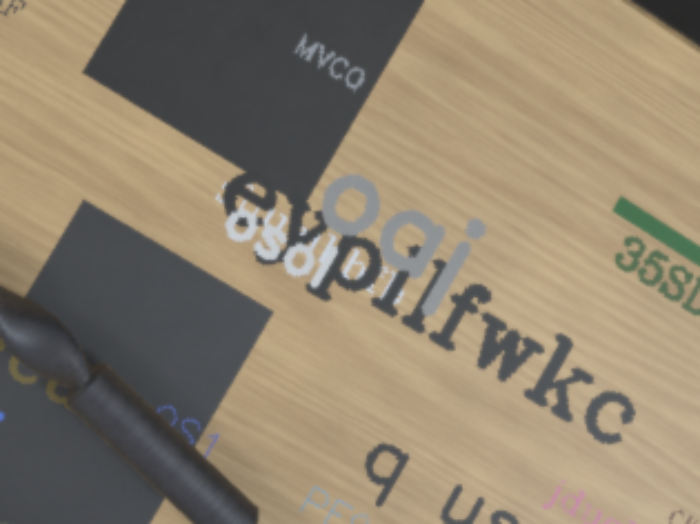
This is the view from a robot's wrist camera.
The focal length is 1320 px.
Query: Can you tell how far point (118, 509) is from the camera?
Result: 0.293 m.
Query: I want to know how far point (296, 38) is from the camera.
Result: 0.297 m.
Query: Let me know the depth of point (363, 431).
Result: 0.306 m.
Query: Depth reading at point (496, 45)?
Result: 0.308 m.
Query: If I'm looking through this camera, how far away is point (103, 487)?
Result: 0.292 m.
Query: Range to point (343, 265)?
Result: 0.303 m.
